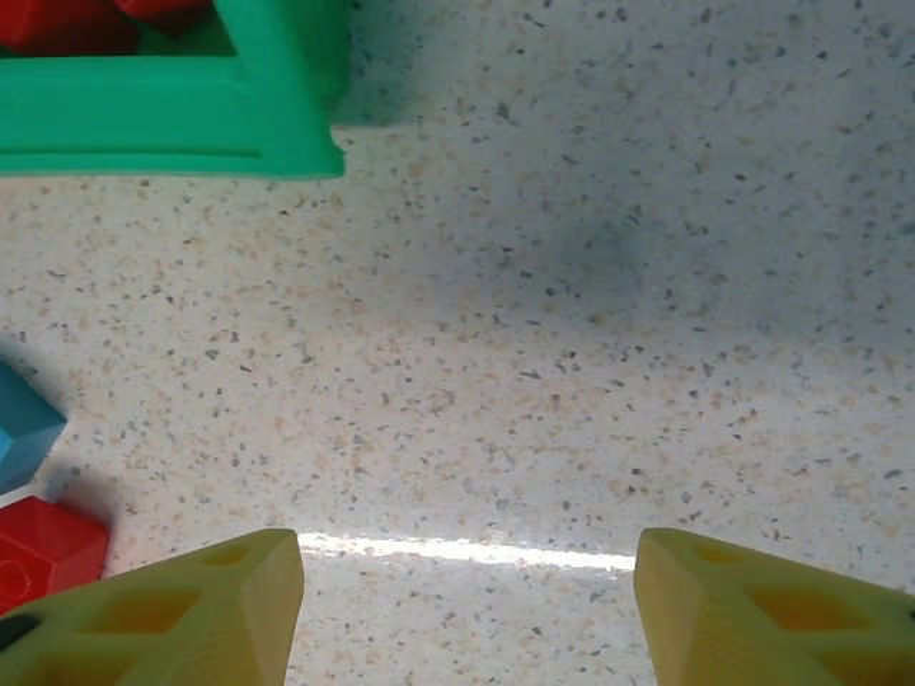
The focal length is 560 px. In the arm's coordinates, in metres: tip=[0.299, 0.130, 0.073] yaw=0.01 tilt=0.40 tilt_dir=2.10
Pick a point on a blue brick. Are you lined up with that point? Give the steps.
Blue brick: pixel (30, 422)
Where the gripper would land: (514, 446)
Offset right in the image ≈ -0.155 m
Offset up in the image ≈ 0.004 m
Image right, in the arm's axes = (cos(yaw), sin(yaw)) = (cos(0.01), sin(0.01)) = (1.000, 0.010)
Image up, in the arm's axes = (-sin(yaw), cos(yaw)) = (-0.010, 1.000)
Move = offset right × image right + offset up × image up = -0.155 × (1.000, 0.010) + 0.004 × (-0.010, 1.000) = (-0.155, 0.002) m
Target = tip + move = (0.299, 0.130) + (-0.155, 0.002) = (0.144, 0.132) m
Length of the move = √((-0.155)² + 0.002²) = 0.155 m
Lined up (within 0.02 m)? 0.155 ≥ 0.02, so no
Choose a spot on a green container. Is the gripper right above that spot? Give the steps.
Green container: pixel (230, 100)
Where the gripper would land: (514, 446)
Offset right in the image ≈ -0.052 m
Offset up in the image ≈ 0.084 m
Image right, in the arm's axes = (cos(yaw), sin(yaw)) = (cos(0.01), sin(0.01)) = (1.000, 0.010)
Image up, in the arm's axes = (-sin(yaw), cos(yaw)) = (-0.010, 1.000)
Move = offset right × image right + offset up × image up = -0.052 × (1.000, 0.010) + 0.084 × (-0.010, 1.000) = (-0.053, 0.083) m
Target = tip + move = (0.299, 0.130) + (-0.053, 0.083) = (0.246, 0.213) m
Length of the move = √((-0.053)² + 0.083²) = 0.098 m
Lined up (within 0.02 m)? 0.098 ≥ 0.02, so no
